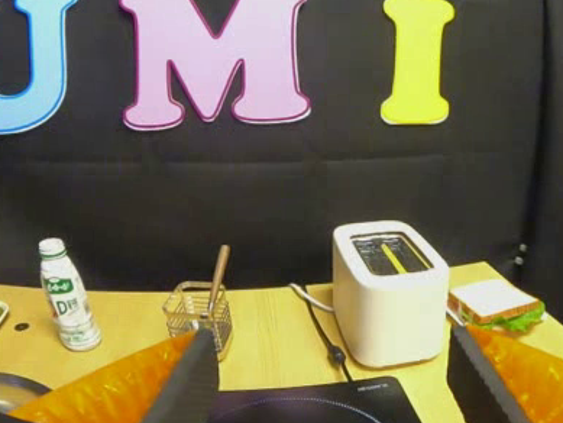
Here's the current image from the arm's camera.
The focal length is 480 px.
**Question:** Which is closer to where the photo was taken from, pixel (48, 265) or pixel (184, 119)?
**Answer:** Pixel (48, 265).

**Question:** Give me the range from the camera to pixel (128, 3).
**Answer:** 76.9 centimeters.

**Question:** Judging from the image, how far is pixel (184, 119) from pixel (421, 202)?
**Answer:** 55.1 centimeters.

